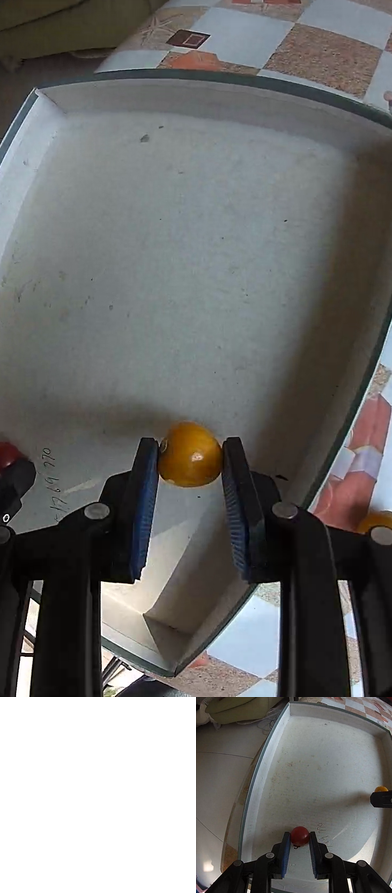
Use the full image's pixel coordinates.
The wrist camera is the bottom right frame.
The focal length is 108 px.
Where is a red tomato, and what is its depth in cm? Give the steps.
Pixel: (300, 835)
Edge pixels: (297, 826), (302, 846)
Apparent size = √((302 − 297)² + (846 − 826)²) = 21 px
Actual size ≈ 2.2 cm
Distance = focal length × actual size ÷ apparent size = 108 × 2.2 ÷ 21 = 11.3 cm
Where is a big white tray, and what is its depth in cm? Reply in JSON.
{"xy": [325, 771], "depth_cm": 13.9}
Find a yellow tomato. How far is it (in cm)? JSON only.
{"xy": [380, 788], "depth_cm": 11.1}
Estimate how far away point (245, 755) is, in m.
0.803
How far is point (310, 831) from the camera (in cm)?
12.9
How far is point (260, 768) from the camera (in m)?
0.119
